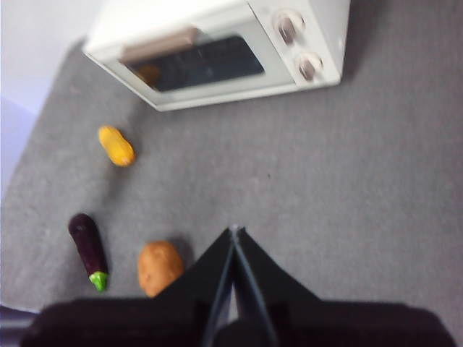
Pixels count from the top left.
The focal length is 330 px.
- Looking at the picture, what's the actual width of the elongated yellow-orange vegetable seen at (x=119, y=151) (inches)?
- About 1.7 in across.
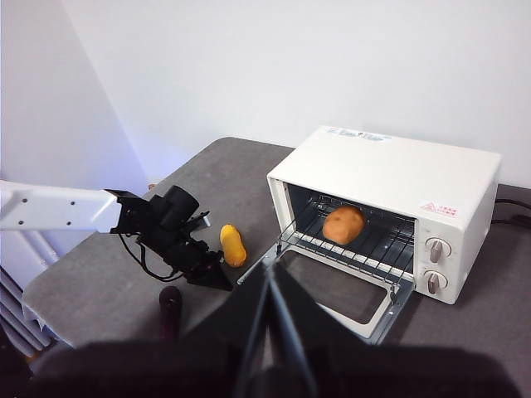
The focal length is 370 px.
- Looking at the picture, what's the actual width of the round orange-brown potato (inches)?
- About 3.2 in across.
